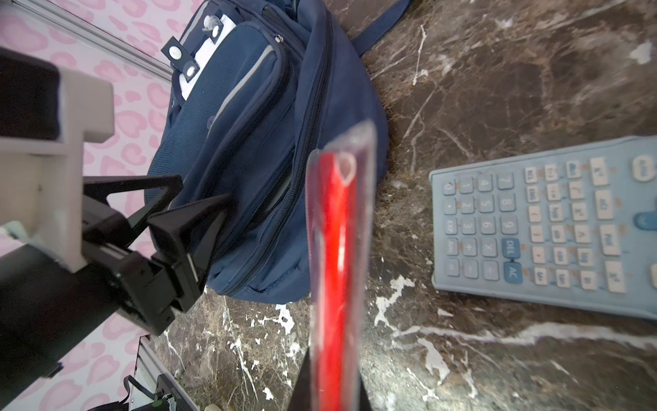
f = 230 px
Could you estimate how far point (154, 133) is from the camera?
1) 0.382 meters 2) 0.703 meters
2

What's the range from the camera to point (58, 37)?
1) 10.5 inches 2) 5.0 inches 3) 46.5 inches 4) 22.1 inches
4

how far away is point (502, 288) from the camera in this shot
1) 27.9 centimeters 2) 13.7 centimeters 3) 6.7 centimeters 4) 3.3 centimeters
2

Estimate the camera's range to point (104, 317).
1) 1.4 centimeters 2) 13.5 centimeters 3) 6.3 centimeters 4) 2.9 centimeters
2

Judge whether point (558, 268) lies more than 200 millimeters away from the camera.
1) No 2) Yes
1

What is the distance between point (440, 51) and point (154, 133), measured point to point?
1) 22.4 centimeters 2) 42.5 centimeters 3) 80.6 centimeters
3

